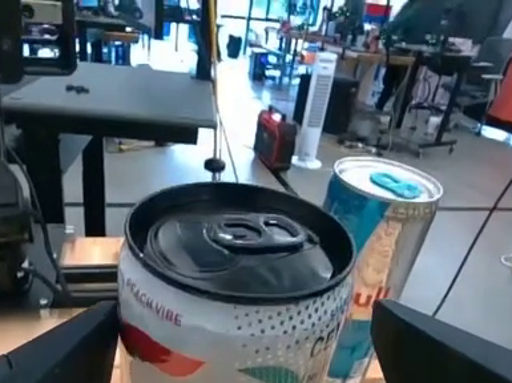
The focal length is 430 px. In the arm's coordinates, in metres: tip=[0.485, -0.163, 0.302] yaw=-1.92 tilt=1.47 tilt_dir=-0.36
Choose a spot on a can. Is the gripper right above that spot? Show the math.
Can: pixel (237, 257)
Spot straight below the gripper: (251, 316)
Gap right in the picture ≈ -0.006 m
Gap up in the picture ≈ -0.003 m
Picture right, in the arm's axes = (cos(yaw), sin(yaw)) = (cos(-1.92), sin(-1.92)) = (-0.342, -0.940)
Picture up, in the arm's axes = (-sin(yaw), cos(yaw)) = (0.940, -0.342)
Move = gap right × picture right + gap up × picture up = -0.006 × (-0.342, -0.940) + (-0.003) × (0.940, -0.342) = (-0.001, 0.007) m
Goal = tip + move = (0.485, -0.163) + (-0.001, 0.007) = (0.484, -0.156) m
Length of the move = √((-0.001)² + 0.007²) = 0.007 m
Lined up (within 0.02 m)? 0.007 < 0.02, so yes
